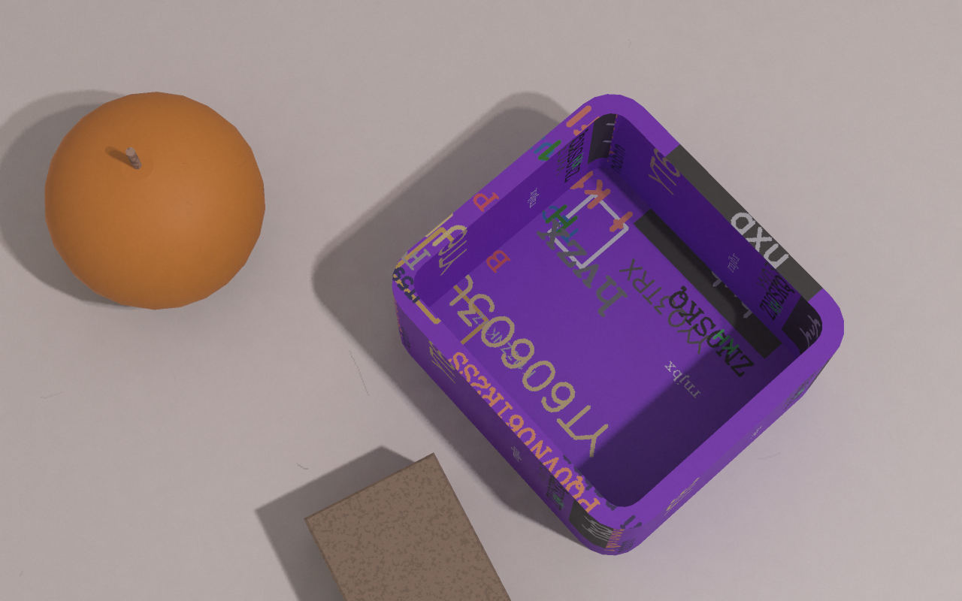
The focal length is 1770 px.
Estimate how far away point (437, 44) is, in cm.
56.6
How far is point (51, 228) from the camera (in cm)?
50.6
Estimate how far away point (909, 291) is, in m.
0.542
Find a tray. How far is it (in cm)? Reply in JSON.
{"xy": [612, 321], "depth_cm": 53.6}
